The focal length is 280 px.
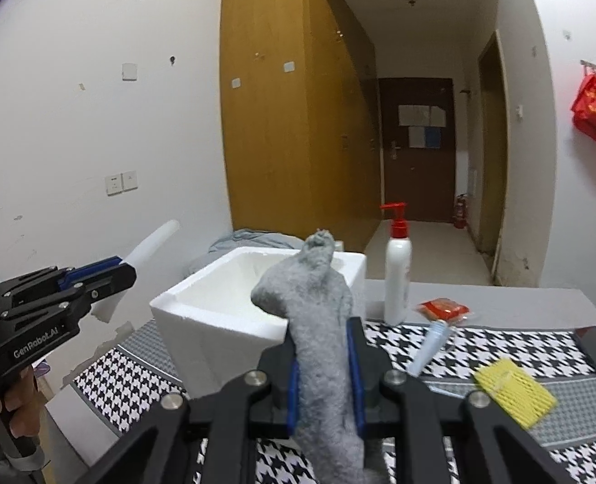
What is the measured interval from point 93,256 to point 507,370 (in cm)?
132.6

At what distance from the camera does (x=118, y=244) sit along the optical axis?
41.58 inches

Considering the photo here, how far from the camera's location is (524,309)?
386 mm

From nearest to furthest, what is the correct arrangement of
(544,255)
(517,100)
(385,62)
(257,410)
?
(257,410), (544,255), (517,100), (385,62)

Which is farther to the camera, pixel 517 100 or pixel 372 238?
pixel 372 238

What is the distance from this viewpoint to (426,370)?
1.048ft

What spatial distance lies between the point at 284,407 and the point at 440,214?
13.171 ft

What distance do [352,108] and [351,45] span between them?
0.67 metres

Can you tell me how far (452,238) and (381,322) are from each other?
298.8 centimetres

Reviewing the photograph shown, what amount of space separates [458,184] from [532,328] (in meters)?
3.57

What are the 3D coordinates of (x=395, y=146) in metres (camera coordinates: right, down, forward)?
(1.316, -1.326, 3.514)

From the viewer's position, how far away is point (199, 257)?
5.041 ft

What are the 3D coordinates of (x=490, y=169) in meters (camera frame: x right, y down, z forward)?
(1.836, -0.731, 2.166)

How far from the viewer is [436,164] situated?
10.979ft

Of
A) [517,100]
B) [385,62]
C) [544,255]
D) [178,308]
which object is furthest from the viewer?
[385,62]

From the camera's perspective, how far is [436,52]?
9.169ft

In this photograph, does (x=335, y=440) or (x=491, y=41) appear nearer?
(x=335, y=440)

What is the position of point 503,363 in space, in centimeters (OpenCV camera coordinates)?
(27.2, 16.2, 27.2)

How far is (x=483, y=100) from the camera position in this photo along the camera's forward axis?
198.1 cm

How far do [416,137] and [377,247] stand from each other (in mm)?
1722

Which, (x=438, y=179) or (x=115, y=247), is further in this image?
(x=438, y=179)

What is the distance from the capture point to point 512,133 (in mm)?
1384

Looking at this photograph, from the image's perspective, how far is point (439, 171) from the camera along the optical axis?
3.36 metres
